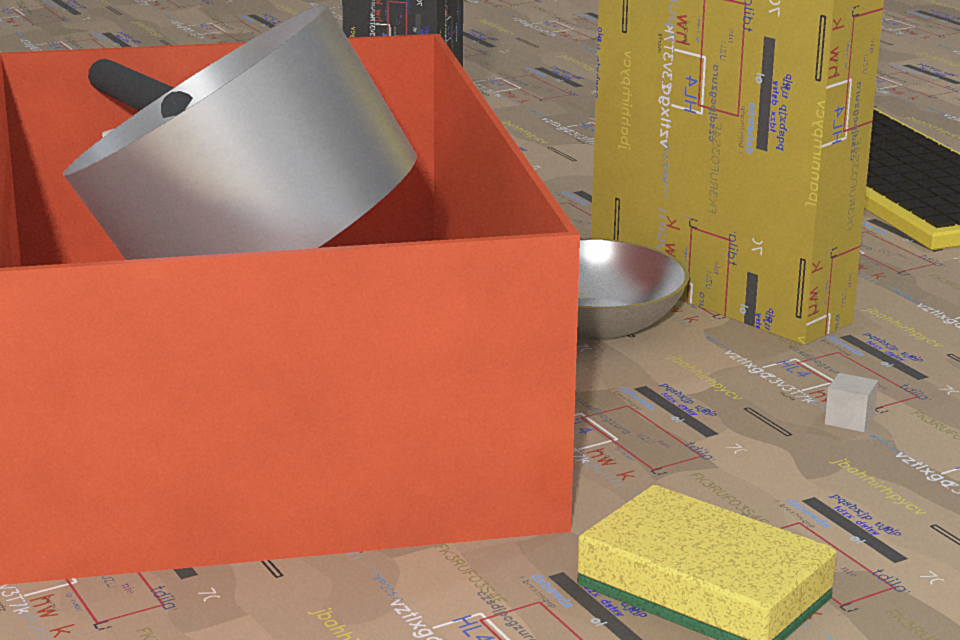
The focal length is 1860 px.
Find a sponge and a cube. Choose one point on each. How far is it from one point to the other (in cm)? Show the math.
Sponge: pixel (706, 567), depth ≈ 90.6 cm
Cube: pixel (851, 402), depth ≈ 110.3 cm
Gap across the image ≈ 13.2 cm
Depth gap = 110.3 - 90.6 = 19.7 cm
Total distance = √(gap across the image² + depth gap²) = √(13.2² + 19.7²) = 23.7 cm
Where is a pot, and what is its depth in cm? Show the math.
Pixel: (244, 148)
Opposite edges: (73, 186), (388, 108)
Apparent size = √((388 - 73)² + (186 - 108)²) = 325 px
True size ≈ 17.1 cm
Depth = focal length × true size / apparent size = 1860 × 17.1 / 325 = 97.9 cm
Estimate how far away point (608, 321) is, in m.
1.192
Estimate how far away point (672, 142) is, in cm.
125.6
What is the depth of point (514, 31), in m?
1.968
